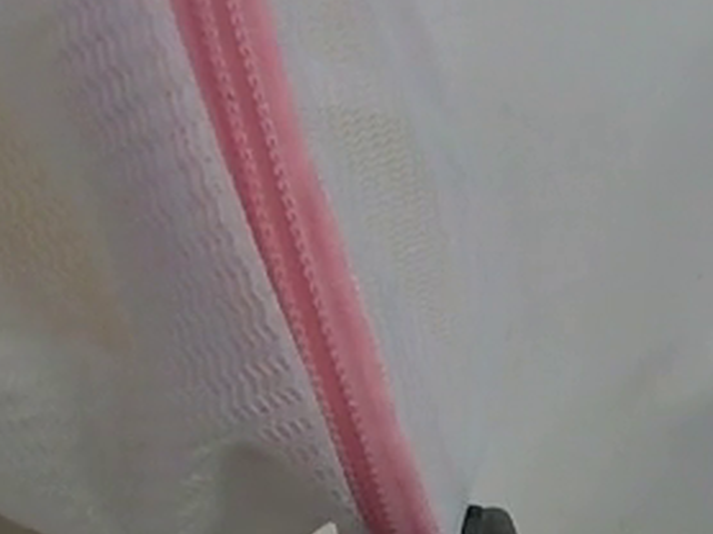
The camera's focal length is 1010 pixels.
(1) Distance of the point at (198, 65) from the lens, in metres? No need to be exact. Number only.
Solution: 0.11
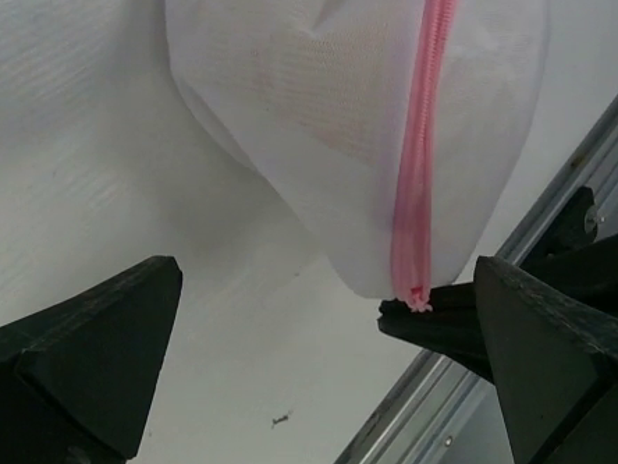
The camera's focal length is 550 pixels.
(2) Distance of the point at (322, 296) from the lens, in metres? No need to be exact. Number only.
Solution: 0.34
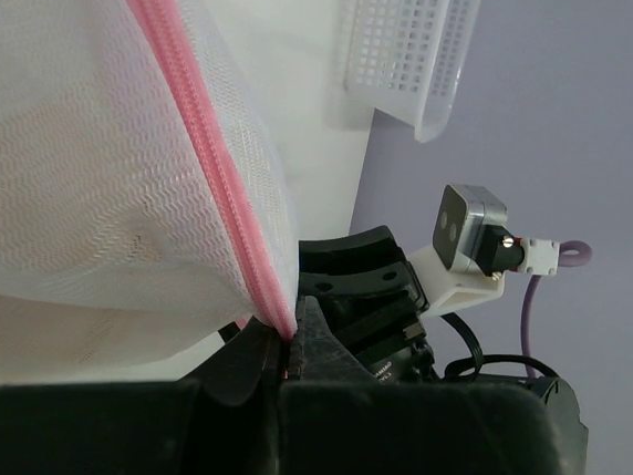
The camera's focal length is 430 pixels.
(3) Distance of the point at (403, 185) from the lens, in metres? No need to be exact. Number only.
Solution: 0.74
